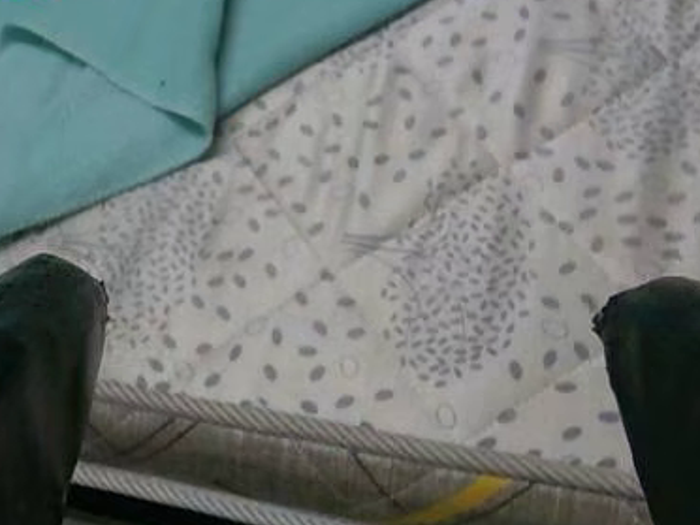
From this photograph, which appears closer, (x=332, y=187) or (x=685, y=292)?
(x=685, y=292)

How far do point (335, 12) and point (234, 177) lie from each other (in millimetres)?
107

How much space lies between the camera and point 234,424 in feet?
1.150

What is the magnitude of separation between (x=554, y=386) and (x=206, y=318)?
16.2 cm

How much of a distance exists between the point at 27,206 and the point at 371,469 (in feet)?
0.734

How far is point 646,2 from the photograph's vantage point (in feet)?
1.325

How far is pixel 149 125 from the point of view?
40.1cm

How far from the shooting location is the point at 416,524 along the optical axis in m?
0.349

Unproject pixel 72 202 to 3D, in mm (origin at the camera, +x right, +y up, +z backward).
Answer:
(-147, 31, -397)

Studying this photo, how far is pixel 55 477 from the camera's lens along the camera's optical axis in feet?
0.262

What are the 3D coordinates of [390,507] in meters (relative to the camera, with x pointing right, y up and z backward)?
(0.017, -0.109, -0.344)

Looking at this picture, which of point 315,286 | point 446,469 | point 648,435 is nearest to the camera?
point 648,435

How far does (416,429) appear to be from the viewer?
0.339 meters

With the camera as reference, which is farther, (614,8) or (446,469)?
(614,8)

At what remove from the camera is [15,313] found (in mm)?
77

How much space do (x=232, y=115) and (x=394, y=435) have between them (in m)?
0.189

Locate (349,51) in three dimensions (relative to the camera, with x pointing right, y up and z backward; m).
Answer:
(-0.001, 0.113, -0.416)

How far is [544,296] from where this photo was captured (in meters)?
0.353

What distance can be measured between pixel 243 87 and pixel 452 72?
109 millimetres

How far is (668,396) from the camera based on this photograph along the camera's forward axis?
8.9cm

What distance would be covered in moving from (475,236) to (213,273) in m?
0.127

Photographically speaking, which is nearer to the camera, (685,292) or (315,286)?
(685,292)

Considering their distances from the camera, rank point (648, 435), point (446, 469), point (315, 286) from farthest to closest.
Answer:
1. point (315, 286)
2. point (446, 469)
3. point (648, 435)
